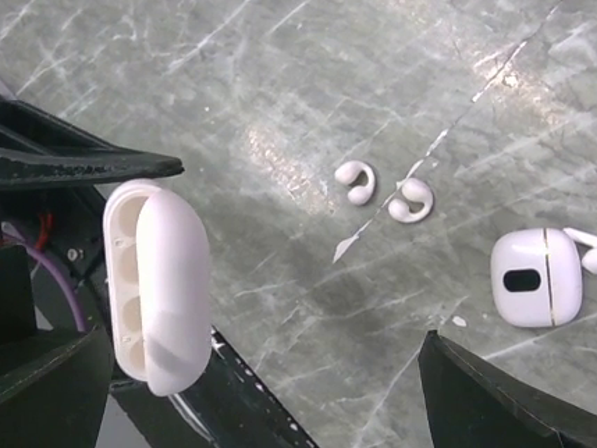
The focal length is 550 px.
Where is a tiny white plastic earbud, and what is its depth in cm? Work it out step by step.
Location: (416, 191)
Opposite edges: (402, 221), (423, 182)
Span in pixels = sqrt((423 - 402)^2 + (221 - 182)^2) = 44 px
Physical span ≈ 2.7 cm
Distance = focal length * physical span / span in pixels = 550 * 2.7 / 44 = 33.8 cm
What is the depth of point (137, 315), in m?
0.177
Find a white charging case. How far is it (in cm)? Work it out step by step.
Location: (153, 233)
Opposite edges: (151, 181), (169, 395)
Span in pixels = sqrt((169 - 151)^2 + (395 - 181)^2) = 215 px
Physical span ≈ 6.9 cm
Distance = focal length * physical span / span in pixels = 550 * 6.9 / 215 = 17.7 cm
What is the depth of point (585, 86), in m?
0.294
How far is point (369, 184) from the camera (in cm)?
34.8
